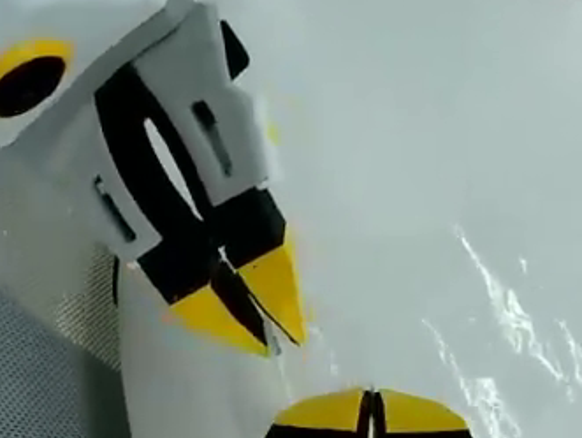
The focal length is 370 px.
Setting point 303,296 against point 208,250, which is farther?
point 303,296

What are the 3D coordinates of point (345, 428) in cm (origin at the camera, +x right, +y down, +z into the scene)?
(1.1, 5.2, 8.2)

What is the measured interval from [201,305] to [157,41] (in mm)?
102

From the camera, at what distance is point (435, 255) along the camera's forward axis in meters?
0.269

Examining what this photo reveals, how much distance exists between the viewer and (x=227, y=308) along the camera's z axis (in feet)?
0.504

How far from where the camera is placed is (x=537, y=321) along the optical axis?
22.9cm

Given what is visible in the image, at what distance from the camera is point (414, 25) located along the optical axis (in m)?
0.509

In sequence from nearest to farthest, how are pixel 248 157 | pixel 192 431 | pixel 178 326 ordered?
pixel 248 157 < pixel 192 431 < pixel 178 326

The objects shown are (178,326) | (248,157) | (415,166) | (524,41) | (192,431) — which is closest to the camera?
(248,157)

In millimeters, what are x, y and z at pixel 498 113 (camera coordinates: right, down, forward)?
(238, -125, 374)

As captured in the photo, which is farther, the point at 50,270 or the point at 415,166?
the point at 415,166

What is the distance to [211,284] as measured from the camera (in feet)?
0.489

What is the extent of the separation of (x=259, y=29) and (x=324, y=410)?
0.526 metres

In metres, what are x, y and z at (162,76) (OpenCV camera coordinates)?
(-0.044, -0.046, 0.113)

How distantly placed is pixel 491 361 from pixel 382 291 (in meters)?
0.094

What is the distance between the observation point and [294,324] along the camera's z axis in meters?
0.158

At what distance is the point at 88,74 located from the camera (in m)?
0.094

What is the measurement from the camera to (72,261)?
0.863ft

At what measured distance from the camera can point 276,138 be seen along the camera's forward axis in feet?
1.150

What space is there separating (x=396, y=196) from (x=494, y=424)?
0.198 m

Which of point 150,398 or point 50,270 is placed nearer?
point 150,398

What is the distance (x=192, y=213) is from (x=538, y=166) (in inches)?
13.69
